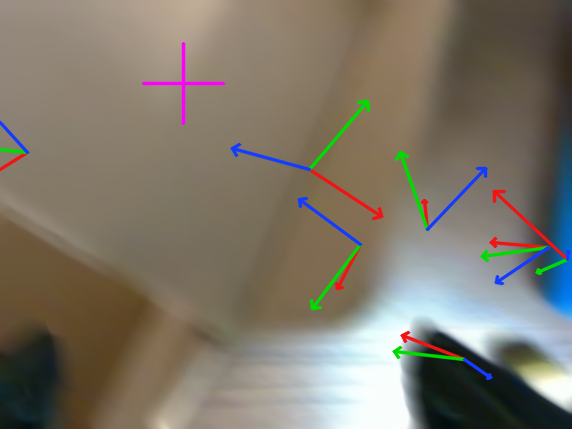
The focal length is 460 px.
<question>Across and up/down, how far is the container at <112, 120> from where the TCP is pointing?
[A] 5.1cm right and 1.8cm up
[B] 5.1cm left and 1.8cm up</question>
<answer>B</answer>
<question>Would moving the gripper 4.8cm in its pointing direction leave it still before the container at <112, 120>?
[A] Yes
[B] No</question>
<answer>A</answer>
